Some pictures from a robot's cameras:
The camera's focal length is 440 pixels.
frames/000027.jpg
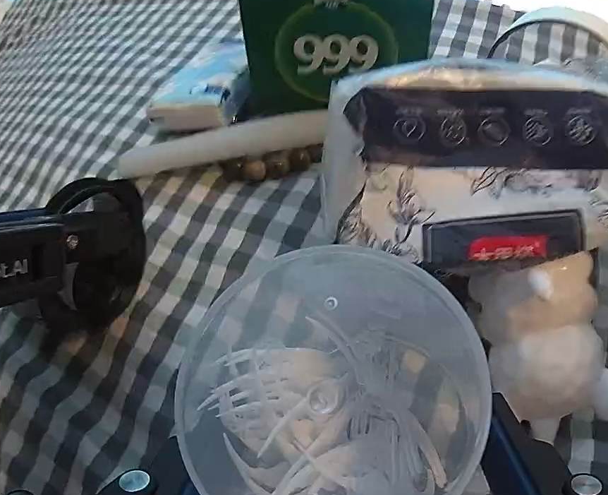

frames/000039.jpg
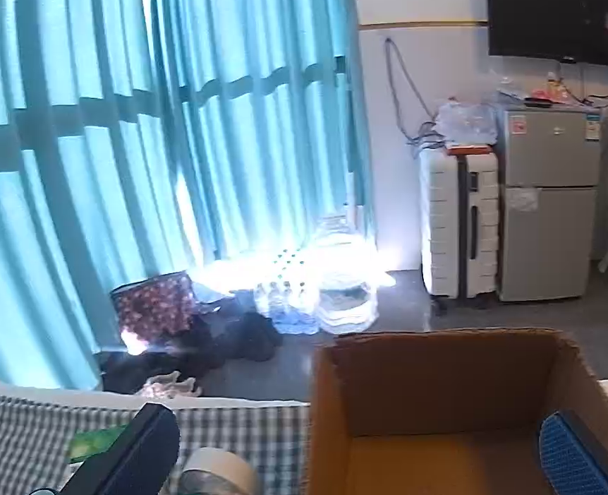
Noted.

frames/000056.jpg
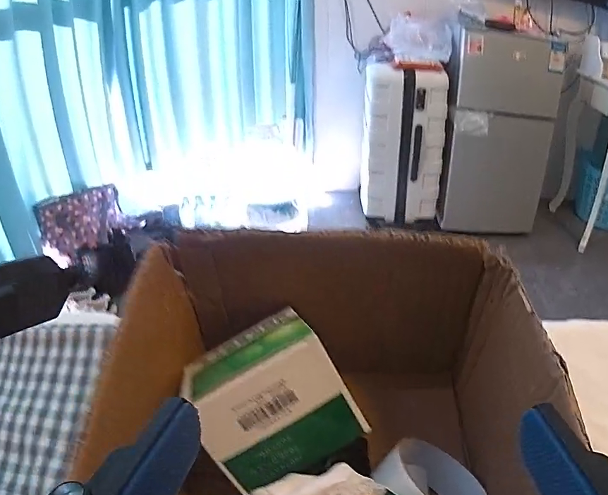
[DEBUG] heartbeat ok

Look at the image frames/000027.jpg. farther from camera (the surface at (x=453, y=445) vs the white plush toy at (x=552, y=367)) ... the white plush toy at (x=552, y=367)
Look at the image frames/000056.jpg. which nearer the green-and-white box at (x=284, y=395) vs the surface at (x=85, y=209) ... the green-and-white box at (x=284, y=395)
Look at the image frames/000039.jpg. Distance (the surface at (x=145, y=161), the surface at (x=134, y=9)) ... 72.1 cm
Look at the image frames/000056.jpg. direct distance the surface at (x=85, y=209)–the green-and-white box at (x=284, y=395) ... 165.2 cm
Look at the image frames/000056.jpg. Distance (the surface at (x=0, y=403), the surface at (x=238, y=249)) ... 32.3 cm
